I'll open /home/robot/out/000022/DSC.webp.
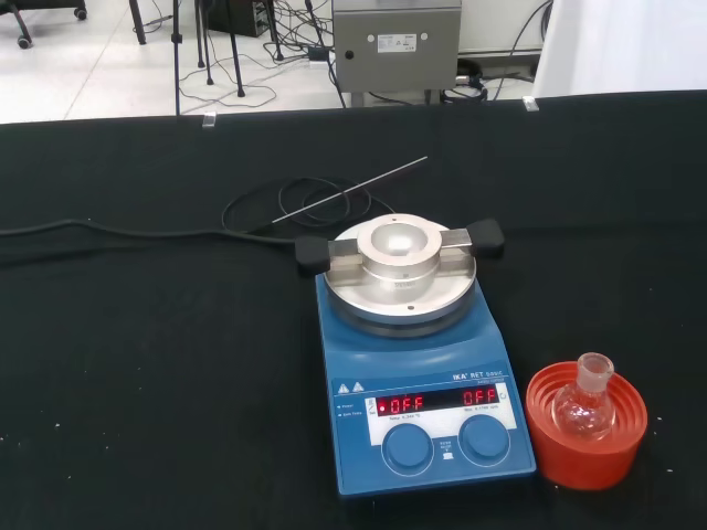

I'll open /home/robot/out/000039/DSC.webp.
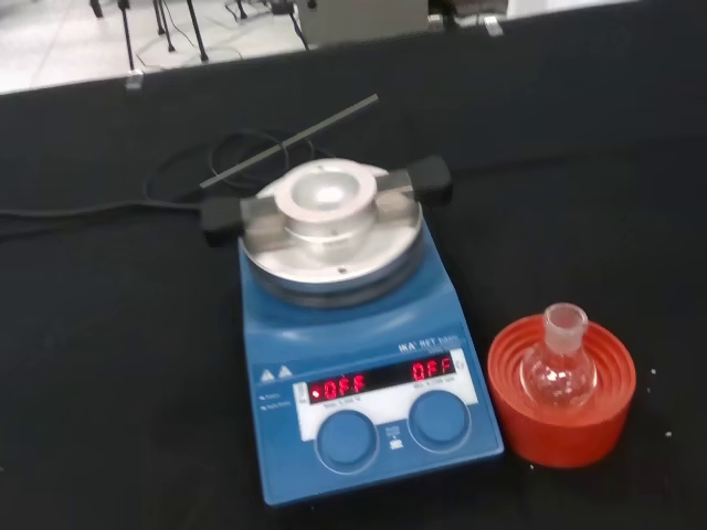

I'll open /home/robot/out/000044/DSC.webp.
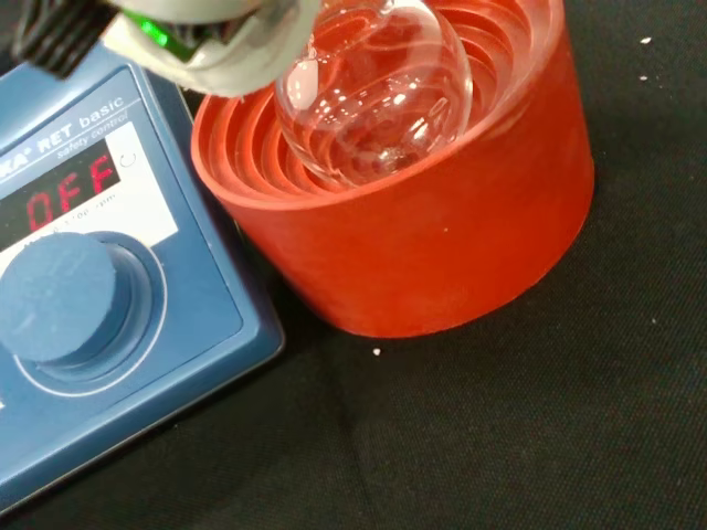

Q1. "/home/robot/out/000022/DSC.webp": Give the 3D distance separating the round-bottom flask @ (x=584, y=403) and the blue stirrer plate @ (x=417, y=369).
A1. About 136 mm

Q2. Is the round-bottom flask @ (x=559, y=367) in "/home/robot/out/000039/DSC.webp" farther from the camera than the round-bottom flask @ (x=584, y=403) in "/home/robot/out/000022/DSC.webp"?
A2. No

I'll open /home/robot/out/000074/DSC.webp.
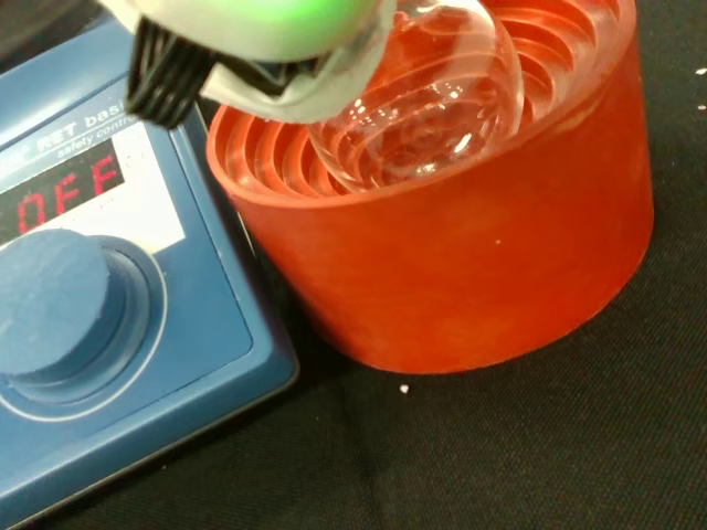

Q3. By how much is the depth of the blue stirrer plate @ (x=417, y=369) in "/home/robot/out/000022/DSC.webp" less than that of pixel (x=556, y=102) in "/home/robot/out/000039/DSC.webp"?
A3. 208 mm

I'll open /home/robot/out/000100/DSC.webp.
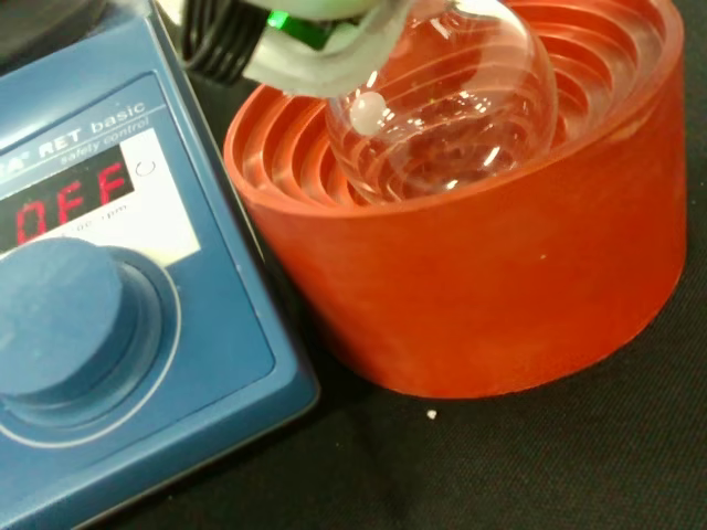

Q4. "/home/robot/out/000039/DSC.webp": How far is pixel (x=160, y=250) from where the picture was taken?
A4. About 658 mm

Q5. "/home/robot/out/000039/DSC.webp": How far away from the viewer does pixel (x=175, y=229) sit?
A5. About 680 mm

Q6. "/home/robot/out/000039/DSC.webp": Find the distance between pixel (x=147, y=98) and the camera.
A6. About 887 mm

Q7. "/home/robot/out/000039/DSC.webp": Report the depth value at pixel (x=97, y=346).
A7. About 573 mm

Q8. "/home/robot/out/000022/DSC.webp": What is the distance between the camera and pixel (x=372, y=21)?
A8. About 2333 mm

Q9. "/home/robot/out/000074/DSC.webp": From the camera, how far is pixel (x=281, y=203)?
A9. About 124 mm

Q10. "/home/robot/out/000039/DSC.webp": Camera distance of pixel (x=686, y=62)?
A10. About 819 mm

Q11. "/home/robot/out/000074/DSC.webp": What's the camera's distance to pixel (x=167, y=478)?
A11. About 148 mm

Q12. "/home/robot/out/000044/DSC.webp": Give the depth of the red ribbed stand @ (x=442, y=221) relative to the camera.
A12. About 139 mm

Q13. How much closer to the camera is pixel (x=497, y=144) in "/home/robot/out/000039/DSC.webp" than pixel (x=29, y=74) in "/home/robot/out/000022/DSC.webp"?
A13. 2262 mm

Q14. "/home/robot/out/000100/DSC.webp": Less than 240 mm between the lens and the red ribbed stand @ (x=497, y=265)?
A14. Yes

